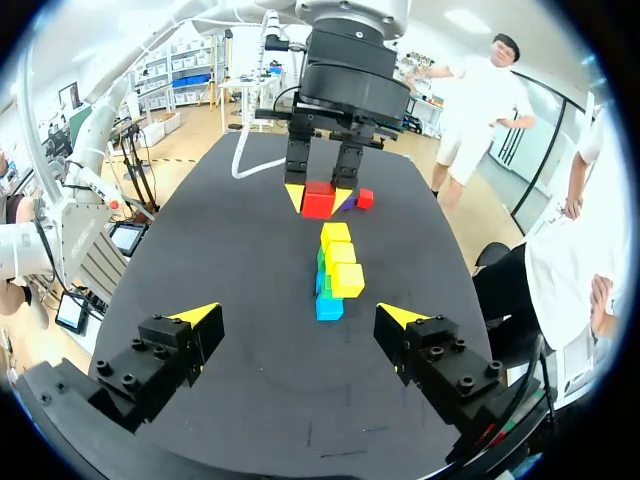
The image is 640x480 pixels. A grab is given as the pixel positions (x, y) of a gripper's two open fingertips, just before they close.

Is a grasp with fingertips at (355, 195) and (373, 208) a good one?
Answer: Yes

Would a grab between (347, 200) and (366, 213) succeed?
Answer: No

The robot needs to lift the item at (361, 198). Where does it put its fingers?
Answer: [[352, 199], [374, 204]]

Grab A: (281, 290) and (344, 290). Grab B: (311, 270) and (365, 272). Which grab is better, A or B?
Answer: B

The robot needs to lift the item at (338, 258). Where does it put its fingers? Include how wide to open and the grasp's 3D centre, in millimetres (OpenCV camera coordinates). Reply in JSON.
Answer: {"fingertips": [[307, 265], [363, 265]], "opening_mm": 76, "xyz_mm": [38, 42, 269]}

